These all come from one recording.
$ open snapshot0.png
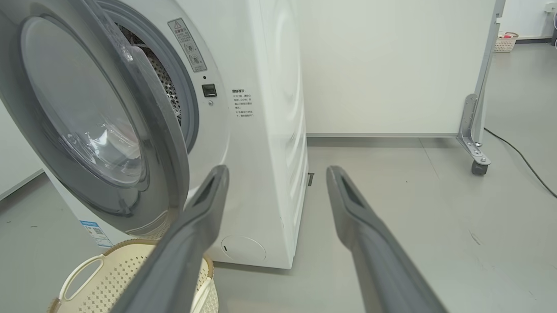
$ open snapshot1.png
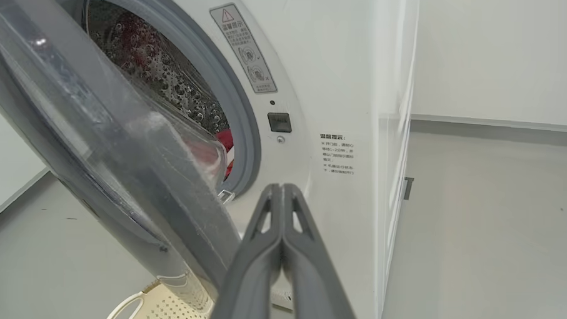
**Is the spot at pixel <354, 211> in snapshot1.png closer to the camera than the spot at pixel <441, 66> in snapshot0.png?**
Yes.

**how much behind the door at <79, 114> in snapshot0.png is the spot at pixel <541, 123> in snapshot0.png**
543 millimetres.

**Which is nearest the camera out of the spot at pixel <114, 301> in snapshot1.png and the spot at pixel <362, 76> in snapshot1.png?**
The spot at pixel <362, 76> in snapshot1.png.

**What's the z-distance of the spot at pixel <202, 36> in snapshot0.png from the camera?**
315 millimetres.

